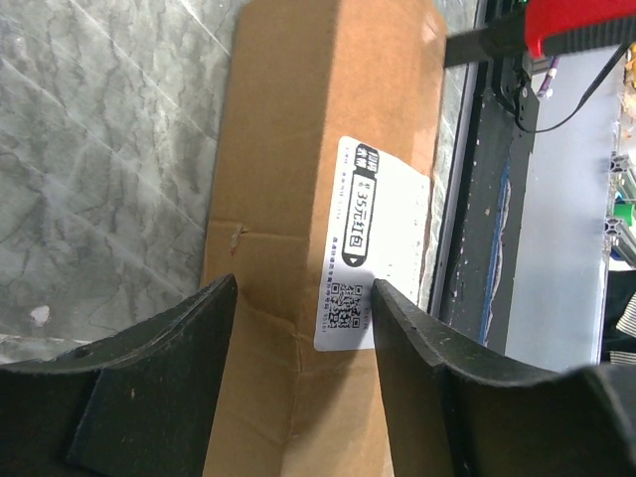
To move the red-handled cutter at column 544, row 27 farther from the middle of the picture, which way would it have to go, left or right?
right
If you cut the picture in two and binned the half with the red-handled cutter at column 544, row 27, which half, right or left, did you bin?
right
